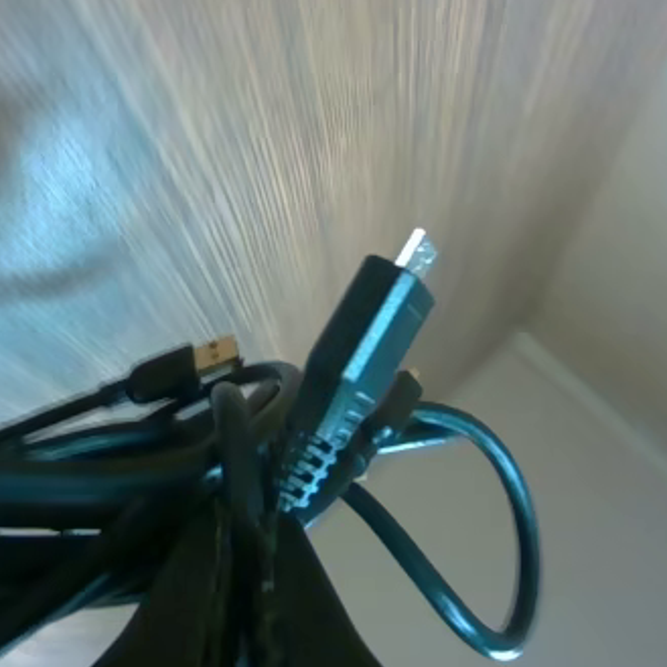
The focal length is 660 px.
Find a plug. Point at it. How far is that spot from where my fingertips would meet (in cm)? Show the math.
Where the fingertips would meet: at (242, 543), depth ≈ 9.5 cm
Plug: at (361, 347), depth ≈ 9.6 cm
Forward = object depth - fingertip depth = 9.6 - 9.5 = 0.1 cm
Right of the fingertips ≈ 1.7 cm
Down from the fingertips ≈ -2.8 cm
Straight-line distance = sqrt(forward^2 + right^2 + down^2) = sqrt(0.1^2 + 1.7^2 + (-2.8)^2) = 3.3 cm
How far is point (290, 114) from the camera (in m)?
0.233
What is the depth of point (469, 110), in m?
0.330
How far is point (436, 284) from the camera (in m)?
0.506
